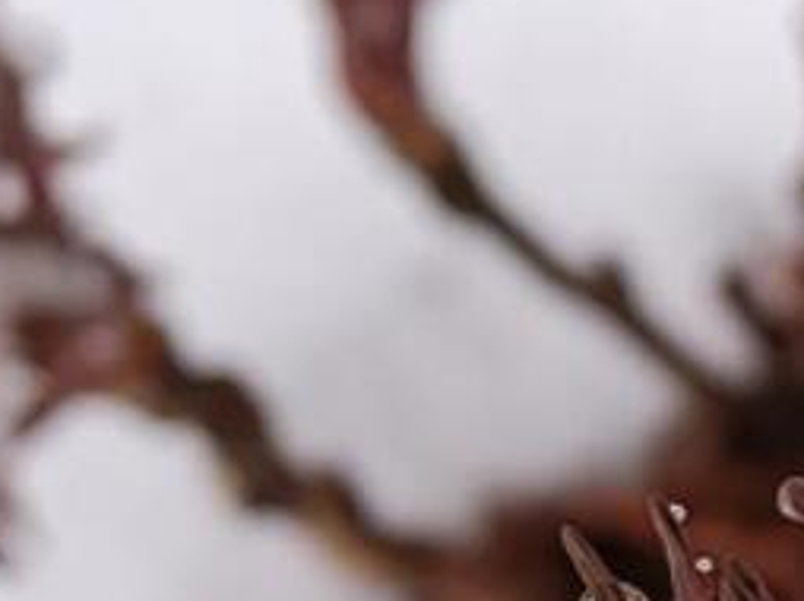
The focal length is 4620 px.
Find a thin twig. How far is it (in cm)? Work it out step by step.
Position in the image: (568, 273)
Endpoints: (432, 162), (732, 403)
Size in pixels = √((732 - 432)² + (403 - 162)²) = 385 px
Actual size ≈ 2.2 cm
Distance from the camera = focal length × actual size / size in pixels = 4620 × 2.2 / 385 = 26.4 cm
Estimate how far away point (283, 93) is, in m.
0.322
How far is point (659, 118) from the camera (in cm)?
32.3
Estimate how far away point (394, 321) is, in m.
0.317
